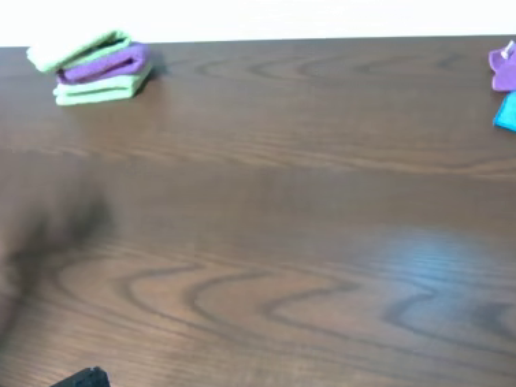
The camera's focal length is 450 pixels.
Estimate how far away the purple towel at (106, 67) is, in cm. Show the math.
True span ~ 16.0 cm
Edges: (63, 83), (147, 53)
Span in pixels = sqrt((147 - 63)**2 + (83 - 53)**2) = 89 px
Distance = focal length * true span / span in pixels = 450 * 16.0 / 89 = 80.9 cm
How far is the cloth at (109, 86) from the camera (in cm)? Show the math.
True span ~ 17.3 cm
Edges: (56, 99), (144, 79)
Span in pixels = sqrt((144 - 56)**2 + (99 - 79)**2) = 90 px
Distance = focal length * true span / span in pixels = 450 * 17.3 / 90 = 86.5 cm
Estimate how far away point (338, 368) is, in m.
0.44
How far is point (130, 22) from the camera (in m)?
0.94
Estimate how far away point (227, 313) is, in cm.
50.1
